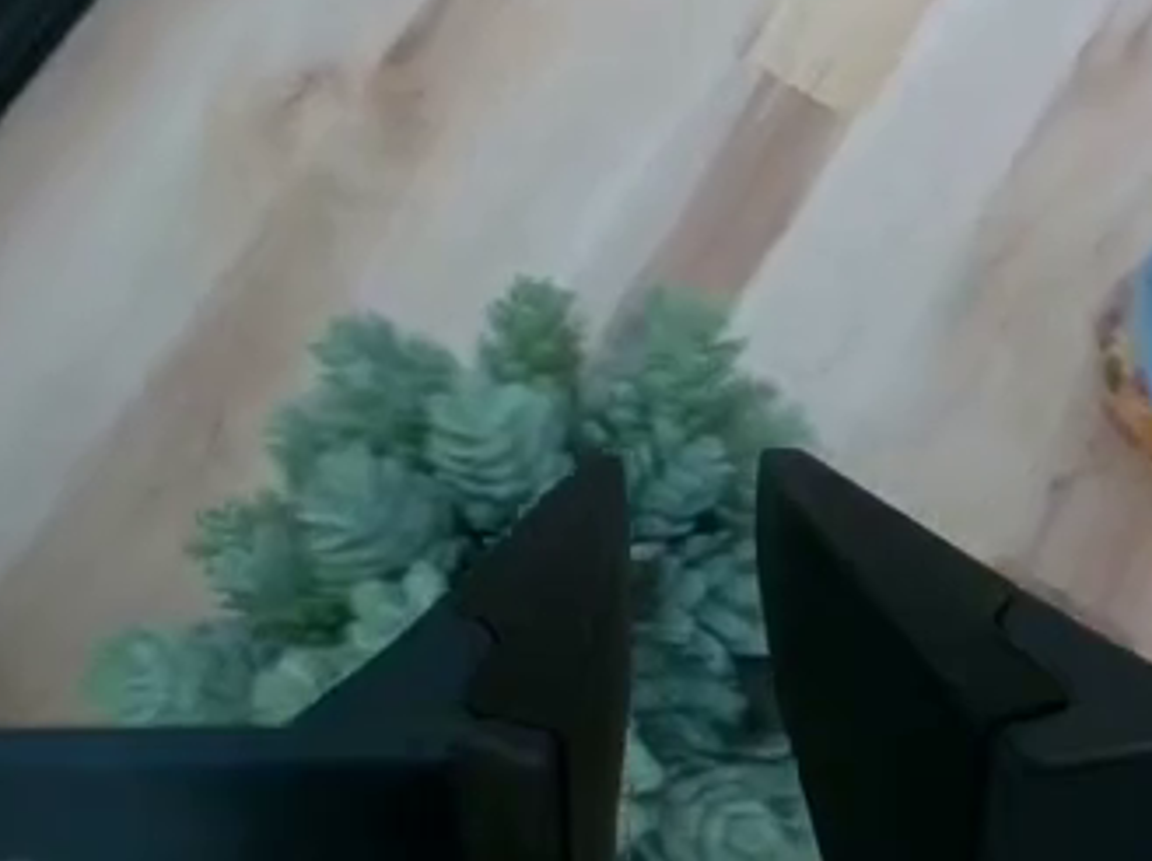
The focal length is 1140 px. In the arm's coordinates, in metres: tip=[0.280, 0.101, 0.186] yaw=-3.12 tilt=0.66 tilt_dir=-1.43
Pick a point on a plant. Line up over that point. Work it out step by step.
Plant: at (421, 439)
Going straight down, the gripper lands at: (691, 569)
Error right in the image ≈ -0.047 m
Error up in the image ≈ 0.022 m
Image right, in the arm's axes = (cos(yaw), sin(yaw)) = (cos(-3.12), sin(-3.12)) = (-1.000, -0.022)
Image up, in the arm's axes = (-sin(yaw), cos(yaw)) = (0.022, -1.000)
Move = error right · image right + error up · image up = -0.047 · (-1.000, -0.022) + 0.022 · (0.022, -1.000) = (0.047, -0.021) m
Target = tip + move = (0.280, 0.101) + (0.047, -0.021) = (0.327, 0.080) m
Distance to move = √(0.047² + (-0.021)²) = 0.051 m
Lined up already (within 0.02 m)? 0.051 ≥ 0.02, so no
